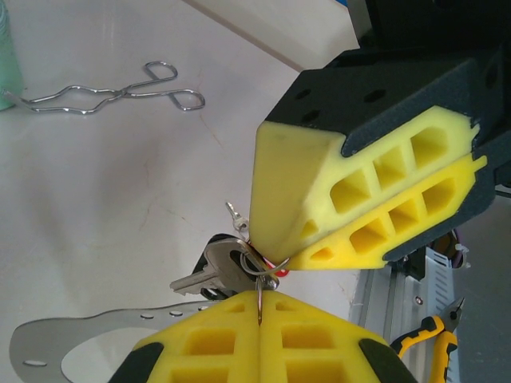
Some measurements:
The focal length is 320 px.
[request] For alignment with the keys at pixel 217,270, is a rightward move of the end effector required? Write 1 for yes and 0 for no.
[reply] 0
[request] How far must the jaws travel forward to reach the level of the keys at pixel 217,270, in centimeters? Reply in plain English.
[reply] The approach-axis offset between the TCP and the keys at pixel 217,270 is 1.9 centimeters.
